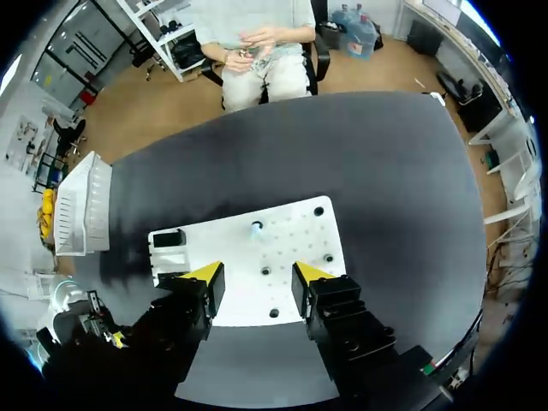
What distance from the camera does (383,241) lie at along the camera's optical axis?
0.676ft

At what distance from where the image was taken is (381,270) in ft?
0.648

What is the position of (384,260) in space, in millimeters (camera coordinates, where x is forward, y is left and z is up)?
(199, -166, -84)

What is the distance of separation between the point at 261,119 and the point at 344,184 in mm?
171

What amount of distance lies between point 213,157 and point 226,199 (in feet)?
0.254

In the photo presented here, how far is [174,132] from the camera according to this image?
1310 millimetres

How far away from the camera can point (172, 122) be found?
4.421 ft

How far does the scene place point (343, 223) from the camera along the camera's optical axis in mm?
224

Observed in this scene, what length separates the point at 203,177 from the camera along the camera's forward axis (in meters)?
0.280

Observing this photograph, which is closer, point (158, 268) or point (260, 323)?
point (260, 323)

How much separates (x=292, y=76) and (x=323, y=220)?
1.920ft

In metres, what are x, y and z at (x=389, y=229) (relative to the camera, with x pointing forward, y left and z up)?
(0.208, -0.175, -0.042)

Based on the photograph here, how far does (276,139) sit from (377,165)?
0.160 metres

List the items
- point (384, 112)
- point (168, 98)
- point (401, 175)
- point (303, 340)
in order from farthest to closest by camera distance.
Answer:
point (168, 98), point (384, 112), point (401, 175), point (303, 340)

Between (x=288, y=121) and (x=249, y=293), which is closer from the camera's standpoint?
(x=249, y=293)

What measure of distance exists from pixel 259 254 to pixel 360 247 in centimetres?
13.4

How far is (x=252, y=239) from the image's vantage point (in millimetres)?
235

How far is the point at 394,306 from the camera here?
17.9cm

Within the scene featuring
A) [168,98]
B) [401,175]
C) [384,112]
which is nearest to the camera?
[401,175]

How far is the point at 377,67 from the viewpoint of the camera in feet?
3.733

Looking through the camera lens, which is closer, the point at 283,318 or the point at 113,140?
the point at 283,318

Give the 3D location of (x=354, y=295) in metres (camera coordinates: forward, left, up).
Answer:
(0.073, -0.045, -0.048)

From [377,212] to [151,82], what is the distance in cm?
267.0
